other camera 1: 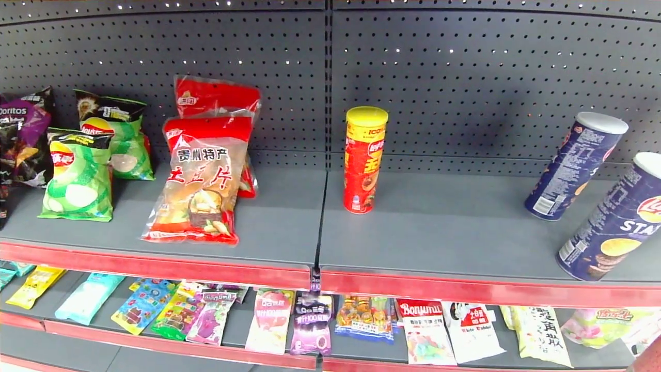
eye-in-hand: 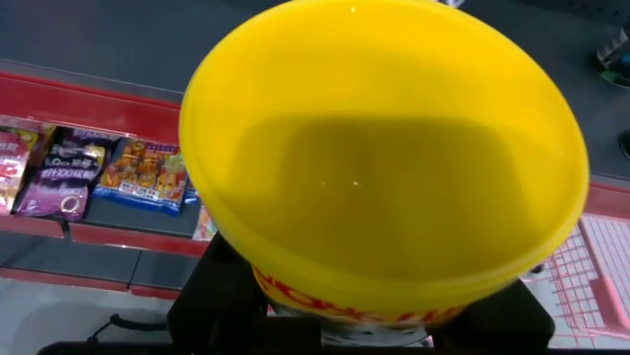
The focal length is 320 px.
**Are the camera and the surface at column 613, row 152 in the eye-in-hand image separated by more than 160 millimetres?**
Yes

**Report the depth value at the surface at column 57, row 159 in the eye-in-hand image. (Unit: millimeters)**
646

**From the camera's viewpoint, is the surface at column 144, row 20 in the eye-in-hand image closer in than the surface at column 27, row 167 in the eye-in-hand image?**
Yes

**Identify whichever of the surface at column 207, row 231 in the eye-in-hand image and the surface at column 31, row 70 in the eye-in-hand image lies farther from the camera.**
surface at column 207, row 231 in the eye-in-hand image

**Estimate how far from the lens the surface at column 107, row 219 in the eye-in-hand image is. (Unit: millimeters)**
617

